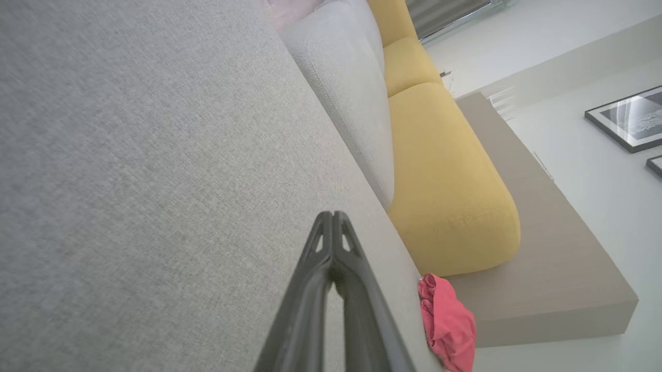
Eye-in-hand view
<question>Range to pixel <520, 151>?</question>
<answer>Roughly 114.7 cm from the viewpoint.</answer>
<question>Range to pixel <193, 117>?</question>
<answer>Roughly 17.4 cm from the viewpoint.</answer>
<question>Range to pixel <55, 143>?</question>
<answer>Roughly 10.7 cm from the viewpoint.</answer>
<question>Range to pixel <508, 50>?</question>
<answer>Roughly 192.4 cm from the viewpoint.</answer>
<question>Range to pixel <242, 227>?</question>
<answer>Roughly 18.3 cm from the viewpoint.</answer>
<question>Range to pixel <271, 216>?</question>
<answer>Roughly 21.0 cm from the viewpoint.</answer>
